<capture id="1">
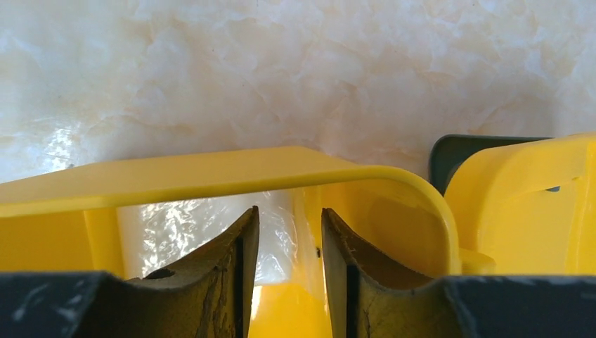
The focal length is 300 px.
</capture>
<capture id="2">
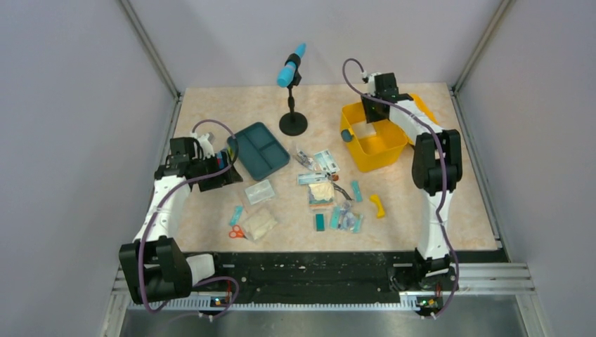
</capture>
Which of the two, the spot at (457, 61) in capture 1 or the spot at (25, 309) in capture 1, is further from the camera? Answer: The spot at (457, 61) in capture 1.
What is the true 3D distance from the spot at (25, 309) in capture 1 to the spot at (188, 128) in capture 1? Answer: 16.1cm.
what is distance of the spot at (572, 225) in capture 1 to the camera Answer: 13.9cm.
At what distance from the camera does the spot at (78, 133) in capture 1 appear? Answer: 17.6cm.
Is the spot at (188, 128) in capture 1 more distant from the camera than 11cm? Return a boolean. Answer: True
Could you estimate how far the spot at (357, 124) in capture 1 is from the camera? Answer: 19.4cm.
